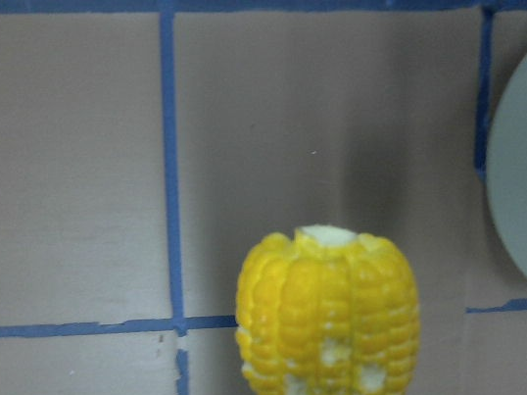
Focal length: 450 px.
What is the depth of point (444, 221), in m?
0.367
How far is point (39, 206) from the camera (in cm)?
34.0
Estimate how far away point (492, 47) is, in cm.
35.0
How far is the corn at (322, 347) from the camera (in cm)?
10.9
